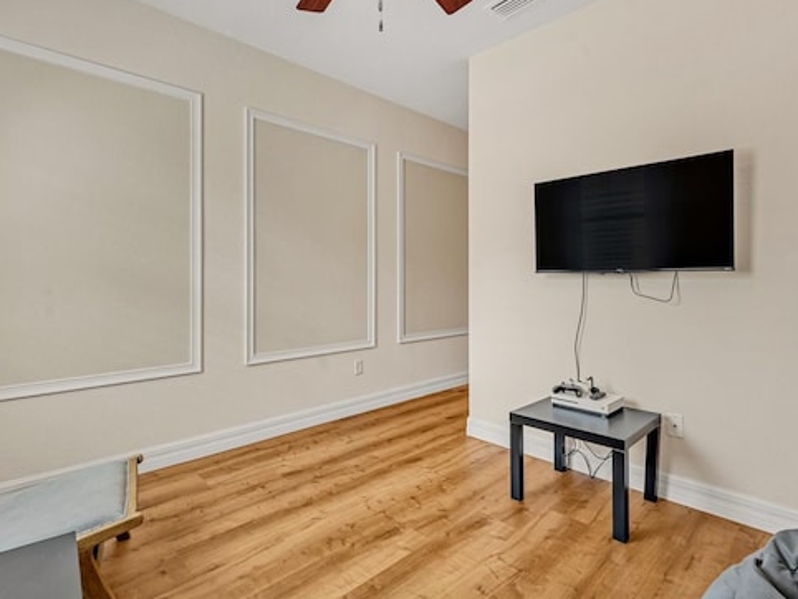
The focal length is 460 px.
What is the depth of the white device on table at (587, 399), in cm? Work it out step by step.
Edge pixels: (552, 388), (625, 404)
True span ≈ 40.0 cm
Span in the image = sqrt((625 - 552)^2 + (404 - 388)^2) = 75 px
Depth = focal length * true span / span in the image = 460 * 40.0 / 75 = 245.3 cm
